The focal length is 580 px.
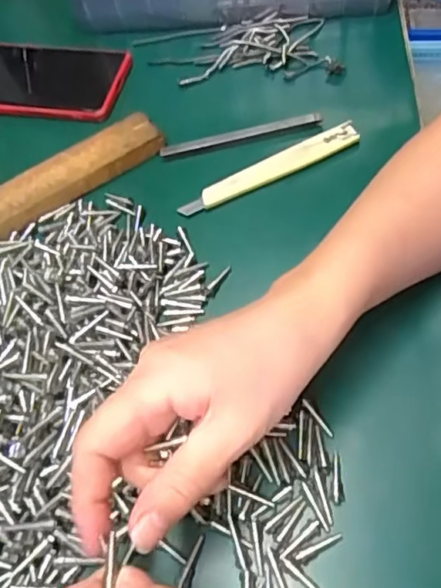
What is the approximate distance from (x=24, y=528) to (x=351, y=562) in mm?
158

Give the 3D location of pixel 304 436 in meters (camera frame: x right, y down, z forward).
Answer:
(0.045, 0.074, 0.316)

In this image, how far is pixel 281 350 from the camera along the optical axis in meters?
0.257

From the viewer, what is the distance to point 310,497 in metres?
0.302

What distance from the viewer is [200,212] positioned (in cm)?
40.0

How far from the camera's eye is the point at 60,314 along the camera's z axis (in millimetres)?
357

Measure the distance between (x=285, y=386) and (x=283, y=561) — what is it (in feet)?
0.306

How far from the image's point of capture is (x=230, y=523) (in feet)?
0.988

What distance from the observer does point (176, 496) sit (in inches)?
9.67

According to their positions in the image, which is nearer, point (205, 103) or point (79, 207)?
point (79, 207)

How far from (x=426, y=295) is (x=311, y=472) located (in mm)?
124

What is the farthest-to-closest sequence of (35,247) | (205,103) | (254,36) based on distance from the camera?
(205,103), (254,36), (35,247)

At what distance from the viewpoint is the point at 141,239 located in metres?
0.389

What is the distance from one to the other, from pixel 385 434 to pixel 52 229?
0.829 ft

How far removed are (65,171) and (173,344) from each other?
0.691 ft

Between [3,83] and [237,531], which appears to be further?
[3,83]

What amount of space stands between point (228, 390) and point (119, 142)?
0.241 meters

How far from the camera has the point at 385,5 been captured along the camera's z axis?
1.569 feet

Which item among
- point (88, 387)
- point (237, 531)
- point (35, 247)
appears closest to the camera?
point (237, 531)

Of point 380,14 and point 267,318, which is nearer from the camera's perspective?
point 267,318

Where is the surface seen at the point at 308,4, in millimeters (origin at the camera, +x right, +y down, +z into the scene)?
(75, -251, 471)

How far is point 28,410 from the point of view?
0.335m

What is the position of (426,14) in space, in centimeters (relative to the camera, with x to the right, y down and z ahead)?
(51.7, -70.2, 134.6)
